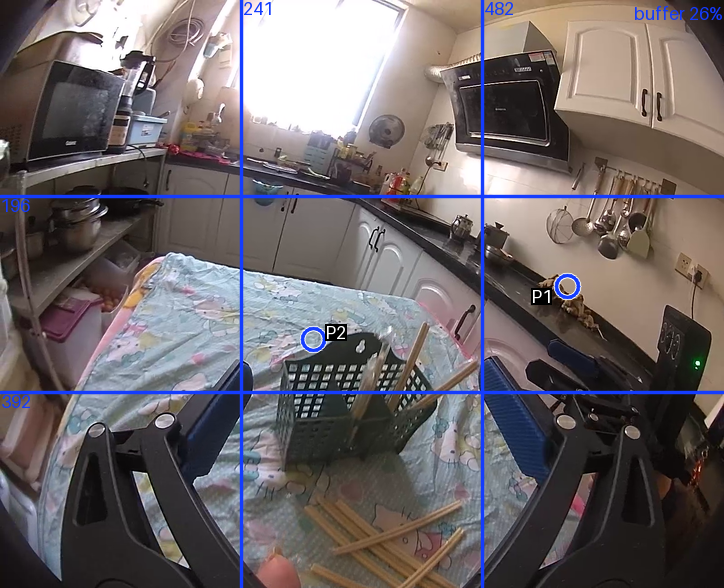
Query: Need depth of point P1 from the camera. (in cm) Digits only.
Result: 97.4
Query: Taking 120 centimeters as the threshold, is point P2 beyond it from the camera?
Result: no
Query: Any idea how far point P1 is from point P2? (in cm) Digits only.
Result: 108.6
